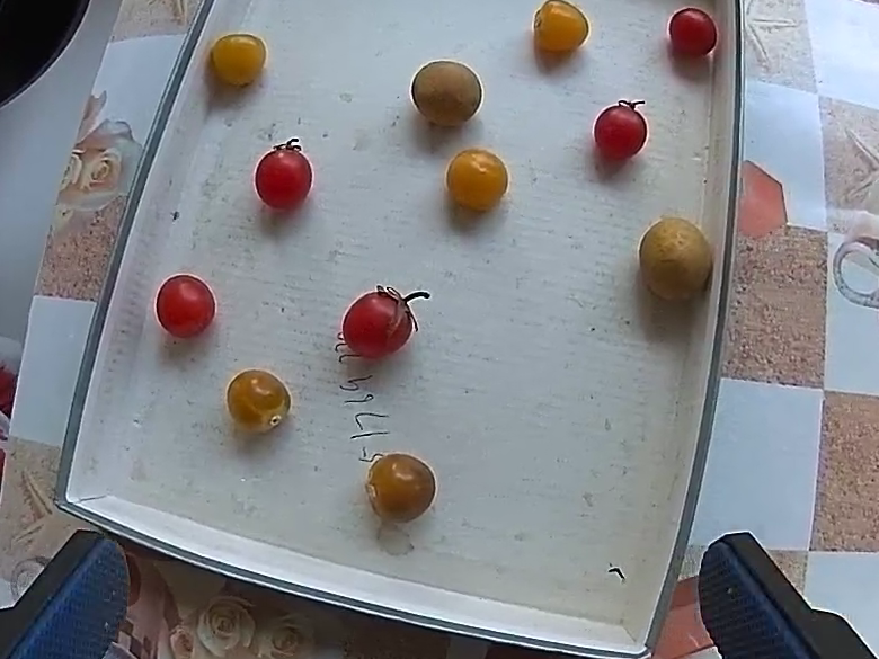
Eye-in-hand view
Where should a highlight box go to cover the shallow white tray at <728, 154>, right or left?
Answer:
right
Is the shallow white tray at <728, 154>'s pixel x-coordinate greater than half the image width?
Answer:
yes
